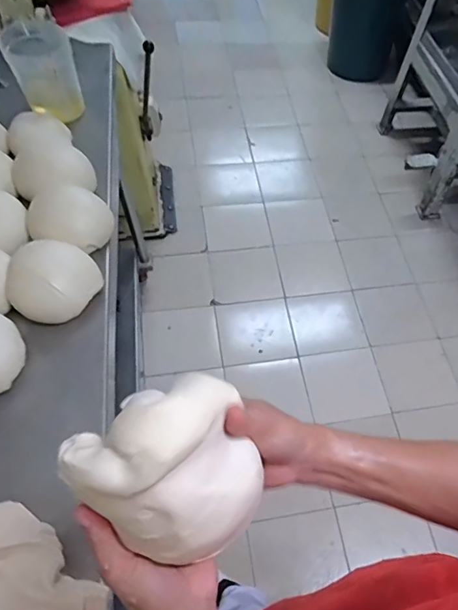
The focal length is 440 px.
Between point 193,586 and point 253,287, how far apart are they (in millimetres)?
1649

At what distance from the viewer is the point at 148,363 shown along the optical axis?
67.50 inches

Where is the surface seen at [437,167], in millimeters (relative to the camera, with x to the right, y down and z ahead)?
(927, -590, 1975)

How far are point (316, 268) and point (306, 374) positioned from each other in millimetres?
548

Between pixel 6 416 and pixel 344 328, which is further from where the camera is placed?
pixel 344 328

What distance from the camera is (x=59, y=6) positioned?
1.62 meters

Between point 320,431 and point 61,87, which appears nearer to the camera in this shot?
point 320,431

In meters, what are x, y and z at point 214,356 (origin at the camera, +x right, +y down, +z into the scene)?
(-0.048, 0.215, 1.723)

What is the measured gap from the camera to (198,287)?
1.93 m

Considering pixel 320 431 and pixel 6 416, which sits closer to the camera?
pixel 320 431

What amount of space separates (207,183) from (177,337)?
98.1cm

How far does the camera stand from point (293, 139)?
256.2 cm

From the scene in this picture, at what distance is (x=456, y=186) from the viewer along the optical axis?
2.06 meters

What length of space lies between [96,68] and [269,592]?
1563 millimetres

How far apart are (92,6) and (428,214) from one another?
5.036ft

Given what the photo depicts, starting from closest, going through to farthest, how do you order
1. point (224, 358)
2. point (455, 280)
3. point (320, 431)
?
point (320, 431), point (224, 358), point (455, 280)

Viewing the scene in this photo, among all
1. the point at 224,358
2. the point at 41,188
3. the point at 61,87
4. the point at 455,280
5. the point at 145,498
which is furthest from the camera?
the point at 455,280

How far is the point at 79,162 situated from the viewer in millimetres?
1047

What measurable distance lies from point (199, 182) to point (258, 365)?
3.686ft

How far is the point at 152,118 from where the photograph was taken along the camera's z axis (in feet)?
6.61

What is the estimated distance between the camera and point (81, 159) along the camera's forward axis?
105.0 centimetres

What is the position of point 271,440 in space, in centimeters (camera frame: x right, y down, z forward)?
(3.5, 11.5, 35.1)

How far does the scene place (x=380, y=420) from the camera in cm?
150.4
